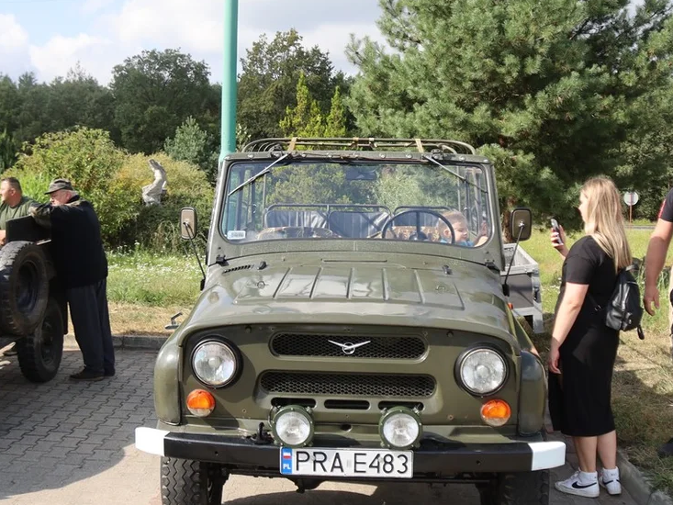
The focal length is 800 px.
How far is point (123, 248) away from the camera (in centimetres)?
1572

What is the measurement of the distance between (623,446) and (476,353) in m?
2.51

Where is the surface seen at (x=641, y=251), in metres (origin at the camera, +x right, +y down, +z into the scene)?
(6.37, -0.03, 16.88)

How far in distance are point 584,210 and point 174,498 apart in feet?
8.81

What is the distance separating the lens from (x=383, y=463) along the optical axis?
3397mm

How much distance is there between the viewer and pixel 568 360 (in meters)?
4.49

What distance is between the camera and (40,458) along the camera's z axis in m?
5.25

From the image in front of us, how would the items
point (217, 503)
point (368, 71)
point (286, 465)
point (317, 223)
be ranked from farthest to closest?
point (368, 71) > point (317, 223) > point (217, 503) > point (286, 465)

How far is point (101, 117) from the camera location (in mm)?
58462

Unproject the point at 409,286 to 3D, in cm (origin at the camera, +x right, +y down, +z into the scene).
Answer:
(36, 17, 400)

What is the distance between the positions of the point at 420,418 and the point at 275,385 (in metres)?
0.66

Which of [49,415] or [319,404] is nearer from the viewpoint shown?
[319,404]

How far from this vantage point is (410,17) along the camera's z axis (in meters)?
12.4

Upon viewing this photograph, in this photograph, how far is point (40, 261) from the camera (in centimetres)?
678

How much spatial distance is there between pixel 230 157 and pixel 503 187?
7.06 metres

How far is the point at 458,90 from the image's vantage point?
445 inches

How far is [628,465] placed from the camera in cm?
502

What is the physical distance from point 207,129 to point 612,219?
155 feet

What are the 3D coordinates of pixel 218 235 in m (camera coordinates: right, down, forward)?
(-0.73, -0.11, 4.97)

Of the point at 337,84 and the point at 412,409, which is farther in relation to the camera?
the point at 337,84

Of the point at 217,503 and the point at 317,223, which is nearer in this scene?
the point at 217,503

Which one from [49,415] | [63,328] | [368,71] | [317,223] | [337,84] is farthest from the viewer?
[337,84]

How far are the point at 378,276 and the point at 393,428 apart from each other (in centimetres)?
100
